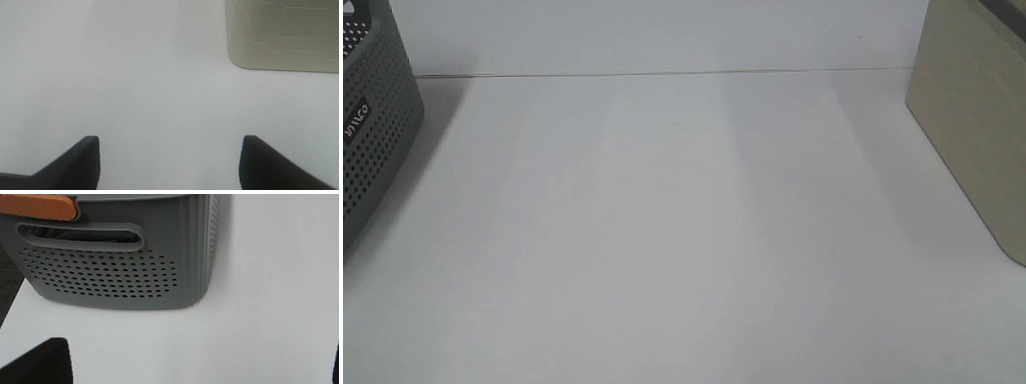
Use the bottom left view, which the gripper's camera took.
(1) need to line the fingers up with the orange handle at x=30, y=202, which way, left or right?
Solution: left
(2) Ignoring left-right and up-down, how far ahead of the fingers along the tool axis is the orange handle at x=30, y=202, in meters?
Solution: 0.179 meters
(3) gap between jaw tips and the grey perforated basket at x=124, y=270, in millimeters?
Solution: 256 millimeters
